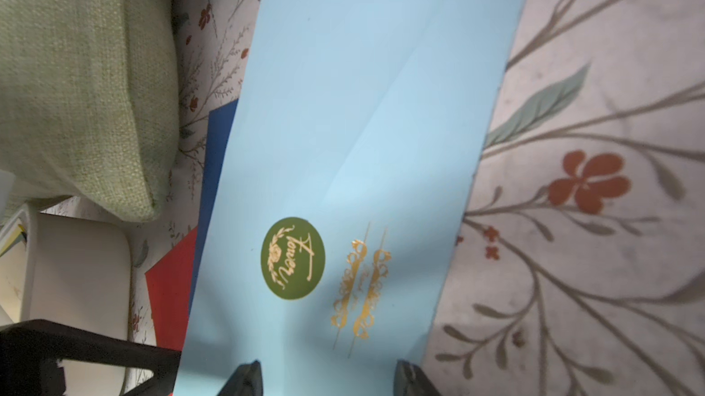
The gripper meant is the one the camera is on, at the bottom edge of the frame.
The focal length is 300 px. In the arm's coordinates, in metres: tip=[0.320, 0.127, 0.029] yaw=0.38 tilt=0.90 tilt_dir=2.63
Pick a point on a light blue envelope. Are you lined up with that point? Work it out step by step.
Light blue envelope: at (366, 110)
Going straight down, the gripper lands at: (360, 370)
Error right in the image ≈ 0.008 m
Error up in the image ≈ 0.090 m
Image right, in the arm's axes = (cos(yaw), sin(yaw)) = (cos(0.38), sin(0.38)) = (0.929, 0.371)
Image up, in the arm's axes = (-sin(yaw), cos(yaw)) = (-0.371, 0.929)
Move = error right · image right + error up · image up = 0.008 · (0.929, 0.371) + 0.090 · (-0.371, 0.929) = (-0.026, 0.087) m
New position = tip + move = (0.320, 0.127) + (-0.026, 0.087) = (0.294, 0.214) m
Length of the move = √((-0.026)² + 0.087²) = 0.091 m
Lined up (within 0.02 m)? 0.091 ≥ 0.02, so no
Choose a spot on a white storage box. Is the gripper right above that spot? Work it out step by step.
White storage box: at (76, 273)
Going straight down, the gripper lands at: (360, 370)
Error right in the image ≈ -0.203 m
Error up in the image ≈ 0.031 m
Image right, in the arm's axes = (cos(yaw), sin(yaw)) = (cos(0.38), sin(0.38)) = (0.929, 0.371)
Image up, in the arm's axes = (-sin(yaw), cos(yaw)) = (-0.371, 0.929)
Move = error right · image right + error up · image up = -0.203 · (0.929, 0.371) + 0.031 · (-0.371, 0.929) = (-0.200, -0.047) m
New position = tip + move = (0.320, 0.127) + (-0.200, -0.047) = (0.120, 0.080) m
Length of the move = √((-0.200)² + (-0.047)²) = 0.205 m
Lined up (within 0.02 m)? 0.205 ≥ 0.02, so no
